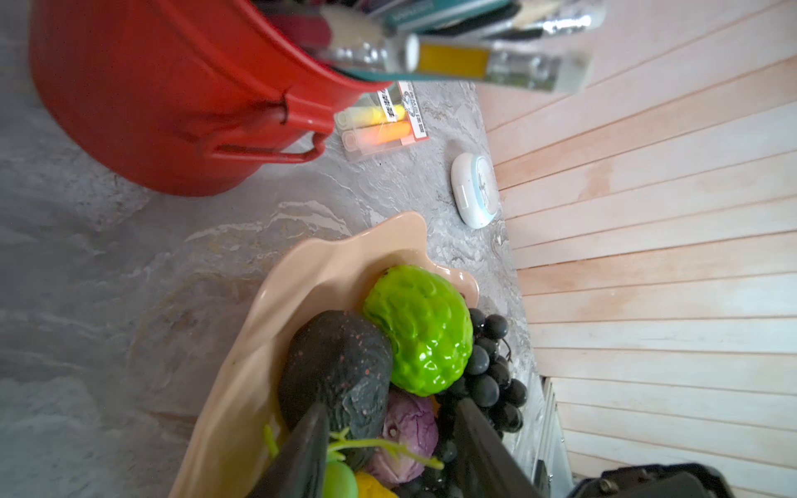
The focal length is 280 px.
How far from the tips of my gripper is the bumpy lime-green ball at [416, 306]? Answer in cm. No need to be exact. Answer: 7
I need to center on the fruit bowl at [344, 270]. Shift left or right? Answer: left
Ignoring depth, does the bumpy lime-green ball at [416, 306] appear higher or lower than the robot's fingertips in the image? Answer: higher
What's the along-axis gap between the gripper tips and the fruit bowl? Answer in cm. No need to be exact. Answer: 8
